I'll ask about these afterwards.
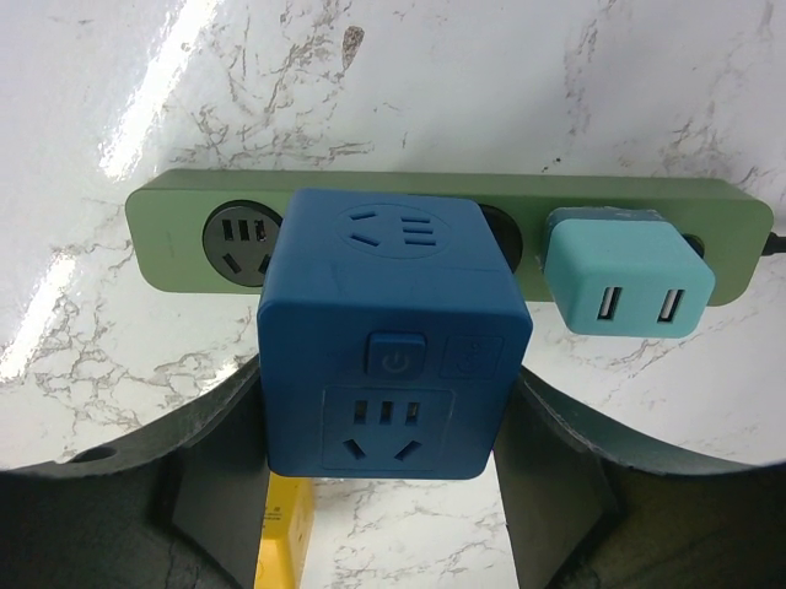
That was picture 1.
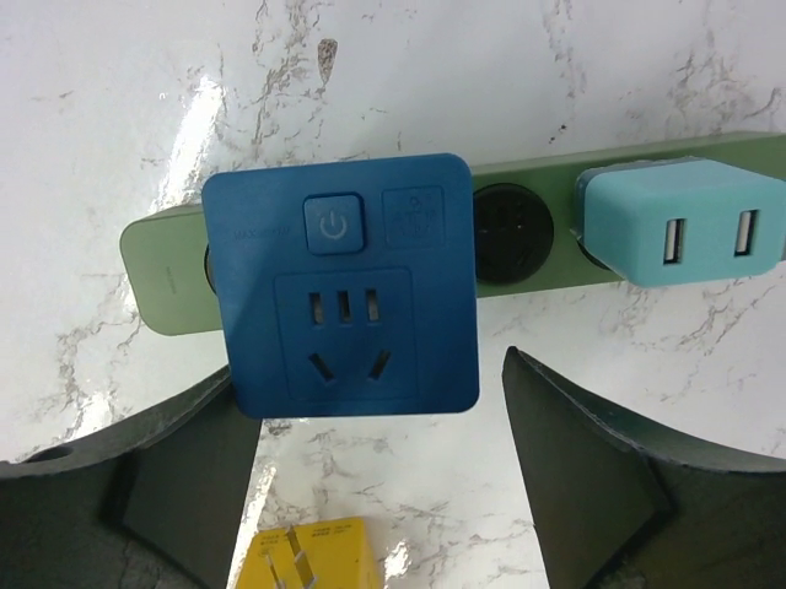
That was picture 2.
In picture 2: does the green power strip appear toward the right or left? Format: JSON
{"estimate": "left"}
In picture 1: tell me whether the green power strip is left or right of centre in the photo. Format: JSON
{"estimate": "left"}
